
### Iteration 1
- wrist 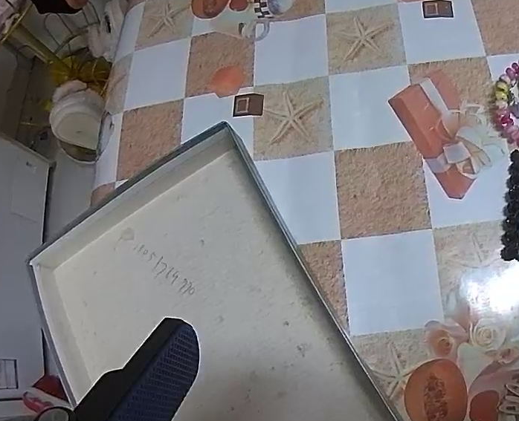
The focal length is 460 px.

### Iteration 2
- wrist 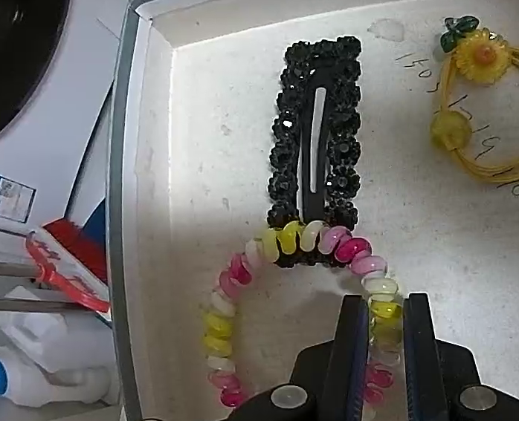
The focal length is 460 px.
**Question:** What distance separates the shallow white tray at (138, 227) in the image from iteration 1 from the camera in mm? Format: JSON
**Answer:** {"answer_mm": 363}

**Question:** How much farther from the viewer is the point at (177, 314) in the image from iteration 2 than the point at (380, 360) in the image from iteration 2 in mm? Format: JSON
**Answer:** {"answer_mm": 33}


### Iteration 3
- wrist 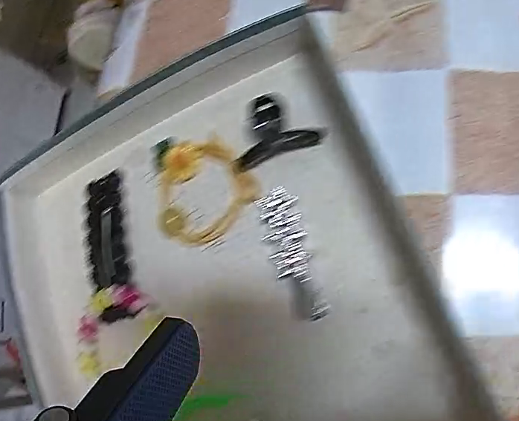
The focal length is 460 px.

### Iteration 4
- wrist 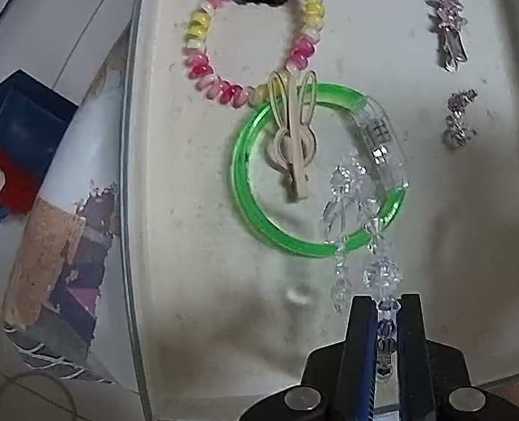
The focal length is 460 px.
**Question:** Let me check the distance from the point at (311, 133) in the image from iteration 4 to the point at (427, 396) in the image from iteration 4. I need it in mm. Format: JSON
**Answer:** {"answer_mm": 144}

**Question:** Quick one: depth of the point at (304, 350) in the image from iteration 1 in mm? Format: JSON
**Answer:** {"answer_mm": 299}

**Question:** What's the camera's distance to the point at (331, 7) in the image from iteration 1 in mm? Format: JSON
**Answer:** {"answer_mm": 371}

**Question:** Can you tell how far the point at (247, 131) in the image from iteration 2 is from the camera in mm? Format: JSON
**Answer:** {"answer_mm": 165}

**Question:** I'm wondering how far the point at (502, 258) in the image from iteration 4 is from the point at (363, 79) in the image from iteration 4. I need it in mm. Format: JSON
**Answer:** {"answer_mm": 115}

